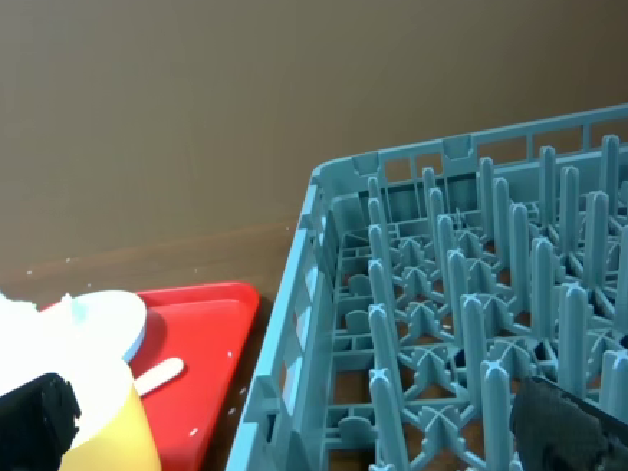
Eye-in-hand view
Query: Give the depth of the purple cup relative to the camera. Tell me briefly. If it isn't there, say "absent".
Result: absent
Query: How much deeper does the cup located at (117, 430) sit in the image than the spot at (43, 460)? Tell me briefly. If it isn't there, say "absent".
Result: 16.6 cm more distance.
